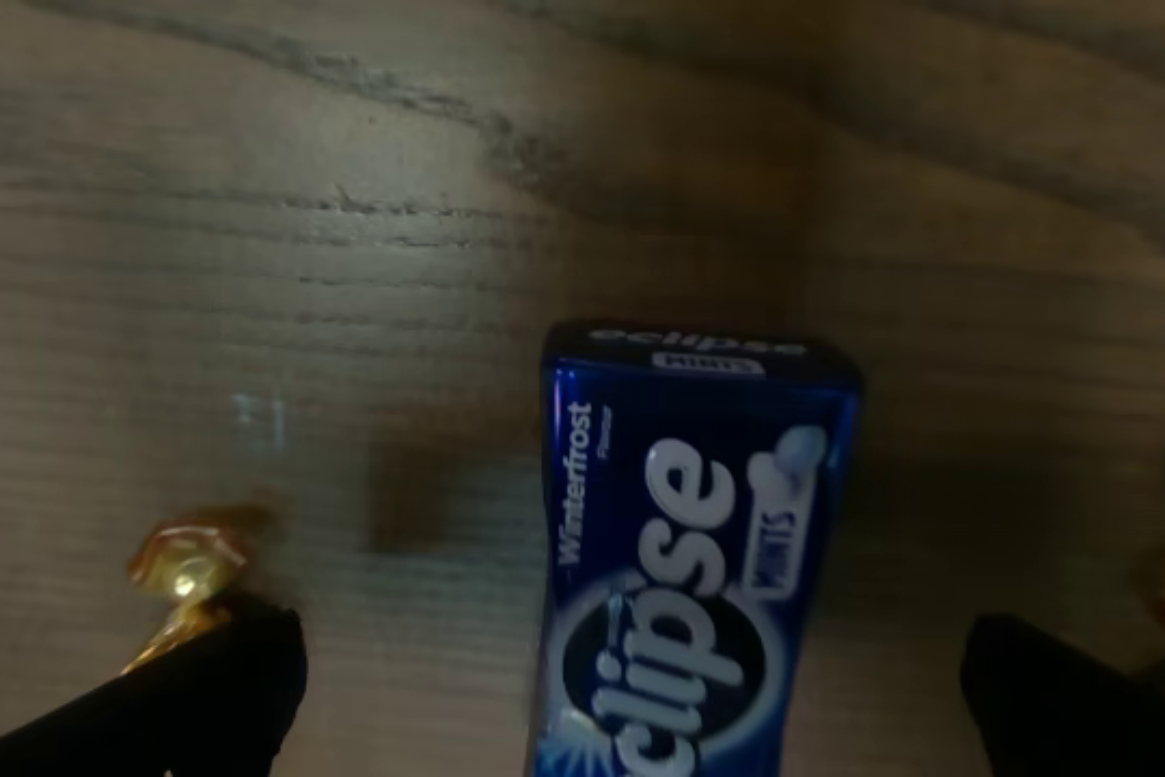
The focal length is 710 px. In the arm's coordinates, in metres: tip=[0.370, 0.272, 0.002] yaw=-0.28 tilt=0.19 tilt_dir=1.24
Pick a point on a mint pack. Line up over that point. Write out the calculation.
Mint pack: at (646, 724)
Where the gripper would land: (643, 612)
Offset right in the picture ≈ 0.000 m
Offset up in the picture ≈ -0.007 m
Picture right, in the arm's axes = (cos(yaw), sin(yaw)) = (cos(-0.28), sin(-0.28)) = (0.961, -0.276)
Picture up, in the arm's axes = (-sin(yaw), cos(yaw)) = (0.276, 0.961)
Move = offset right · picture right + offset up · picture up = 0.000 · (0.961, -0.276) + (-0.007) · (0.276, 0.961) = (-0.002, -0.007) m
New position = tip + move = (0.370, 0.272) + (-0.002, -0.007) = (0.368, 0.265) m
Length of the move = √((-0.002)² + (-0.007)²) = 0.007 m
Lined up already (within 0.02 m)? 0.007 < 0.02, so yes
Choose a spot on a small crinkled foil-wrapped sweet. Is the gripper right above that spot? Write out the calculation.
Small crinkled foil-wrapped sweet: at (195, 566)
Where the gripper would land: (643, 612)
Offset right in the picture ≈ -0.070 m
Offset up in the picture ≈ 0.000 m
Picture right, in the arm's axes = (cos(yaw), sin(yaw)) = (cos(-0.28), sin(-0.28)) = (0.961, -0.276)
Picture up, in the arm's axes = (-sin(yaw), cos(yaw)) = (0.276, 0.961)
Move = offset right · picture right + offset up · picture up = -0.070 · (0.961, -0.276) + 0.000 · (0.276, 0.961) = (-0.067, 0.019) m
New position = tip + move = (0.370, 0.272) + (-0.067, 0.019) = (0.303, 0.291) m
Length of the move = √((-0.067)² + 0.019²) = 0.070 m
Lined up (within 0.02 m)? 0.070 ≥ 0.02, so no
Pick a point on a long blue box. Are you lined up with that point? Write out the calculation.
Long blue box: at (689, 583)
Where the gripper would land: (643, 612)
Offset right in the picture ≈ 0.005 m
Offset up in the picture ≈ 0.013 m
Picture right, in the arm's axes = (cos(yaw), sin(yaw)) = (cos(-0.28), sin(-0.28)) = (0.961, -0.276)
Picture up, in the arm's axes = (-sin(yaw), cos(yaw)) = (0.276, 0.961)
Move = offset right · picture right + offset up · picture up = 0.005 · (0.961, -0.276) + 0.013 · (0.276, 0.961) = (0.008, 0.011) m
New position = tip + move = (0.370, 0.272) + (0.008, 0.011) = (0.378, 0.283) m
Length of the move = √(0.008² + 0.011²) = 0.014 m
Lined up (within 0.02 m)? 0.014 < 0.02, so yes
